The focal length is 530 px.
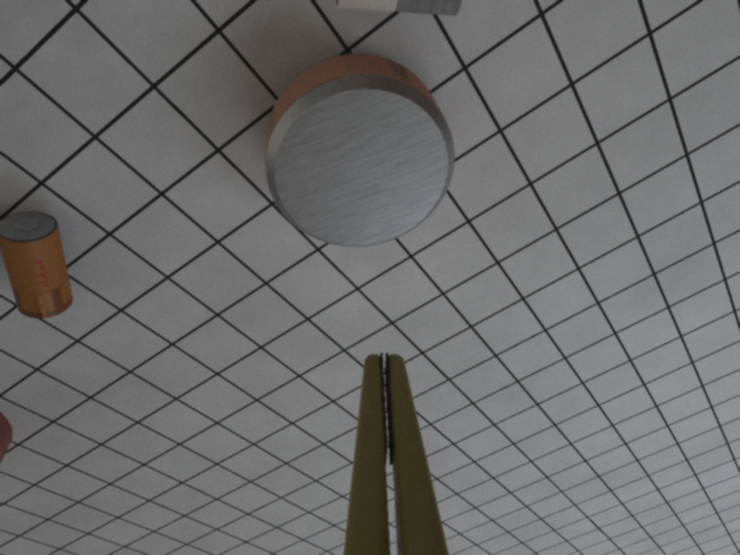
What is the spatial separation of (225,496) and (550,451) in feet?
0.945

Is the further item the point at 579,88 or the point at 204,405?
the point at 204,405

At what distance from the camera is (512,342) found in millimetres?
375

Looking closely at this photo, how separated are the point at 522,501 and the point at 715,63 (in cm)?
42.5

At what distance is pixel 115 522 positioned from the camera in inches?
18.36

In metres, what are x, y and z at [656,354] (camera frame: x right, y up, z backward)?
(0.216, -0.058, -0.404)

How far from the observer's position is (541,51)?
246mm

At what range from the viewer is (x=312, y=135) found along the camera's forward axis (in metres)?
0.222

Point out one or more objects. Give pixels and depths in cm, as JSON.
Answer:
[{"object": "battery", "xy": [35, 264], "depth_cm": 25.8}, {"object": "can", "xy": [358, 151], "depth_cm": 22.9}]

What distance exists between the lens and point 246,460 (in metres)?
0.430

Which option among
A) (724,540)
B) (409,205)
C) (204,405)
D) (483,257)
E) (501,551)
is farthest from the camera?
(724,540)

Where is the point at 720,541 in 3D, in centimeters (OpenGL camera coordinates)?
(43.7, -32.8, -66.5)

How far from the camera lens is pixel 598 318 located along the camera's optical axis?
0.370m

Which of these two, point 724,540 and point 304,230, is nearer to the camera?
point 304,230

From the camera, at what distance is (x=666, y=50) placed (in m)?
0.253

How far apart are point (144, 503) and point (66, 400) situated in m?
0.143

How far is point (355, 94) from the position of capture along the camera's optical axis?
0.213 meters

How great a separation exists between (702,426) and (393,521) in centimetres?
30.0
